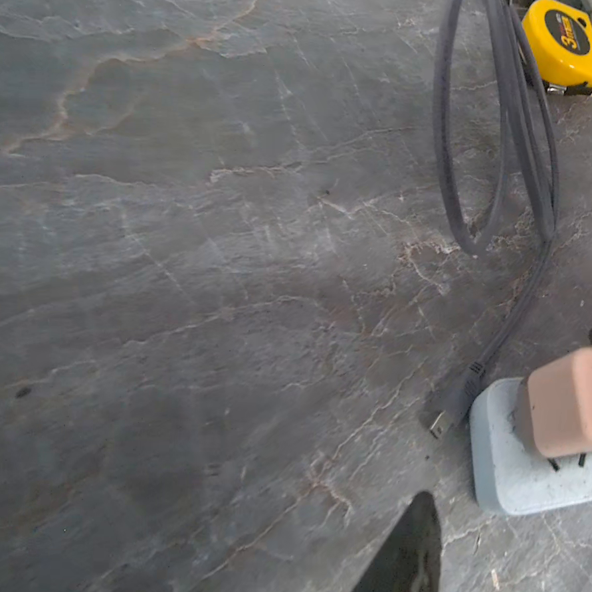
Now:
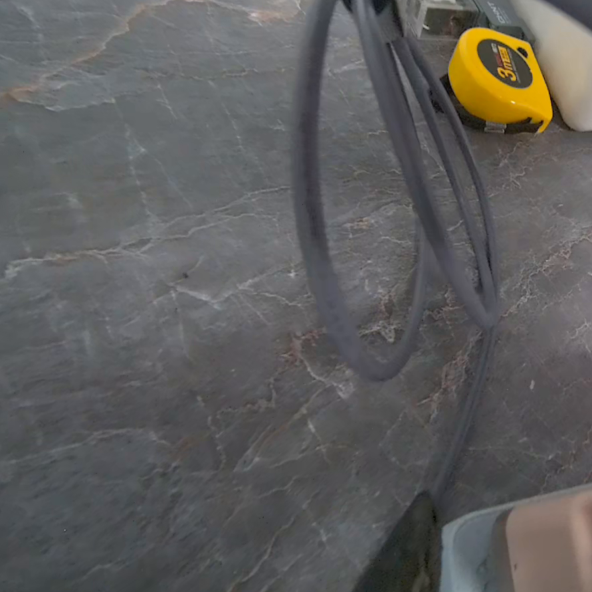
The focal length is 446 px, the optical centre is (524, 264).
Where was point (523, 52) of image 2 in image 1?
[582, 22]
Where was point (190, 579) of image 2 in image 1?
[348, 401]
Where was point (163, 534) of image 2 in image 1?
[329, 370]
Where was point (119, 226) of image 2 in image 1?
[279, 150]
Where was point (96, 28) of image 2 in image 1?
out of view
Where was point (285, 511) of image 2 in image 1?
[406, 367]
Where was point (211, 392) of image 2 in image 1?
[351, 278]
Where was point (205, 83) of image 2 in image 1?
[328, 39]
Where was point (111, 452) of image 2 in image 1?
[291, 311]
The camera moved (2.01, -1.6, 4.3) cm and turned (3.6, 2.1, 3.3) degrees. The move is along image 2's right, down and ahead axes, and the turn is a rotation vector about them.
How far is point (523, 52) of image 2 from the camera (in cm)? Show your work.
In image 1: (582, 22)
Lens distortion: small, but non-square pixels can throw off triangulation
Depth by eye ≈ 26.2 cm
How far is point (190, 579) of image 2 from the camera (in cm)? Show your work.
In image 1: (348, 401)
Lens distortion: small, but non-square pixels can throw off triangulation
Depth by eye ≈ 11.8 cm
